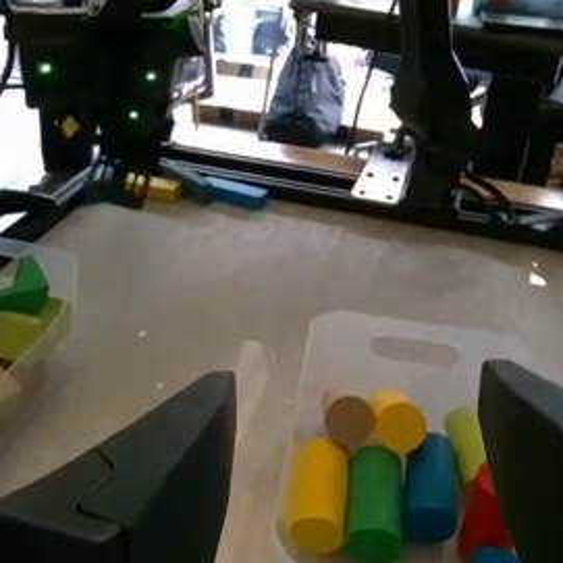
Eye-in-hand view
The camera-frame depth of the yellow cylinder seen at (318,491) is 368 mm.
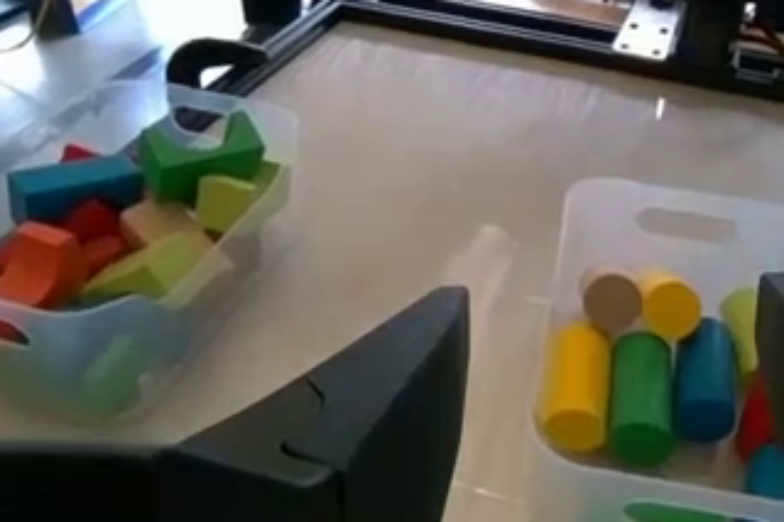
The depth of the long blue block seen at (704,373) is 387 mm.
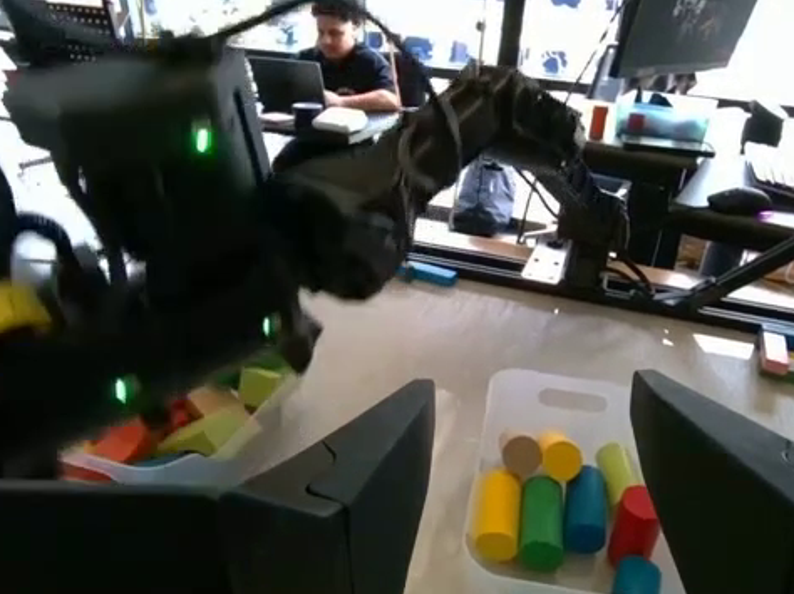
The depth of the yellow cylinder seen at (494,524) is 367 mm.
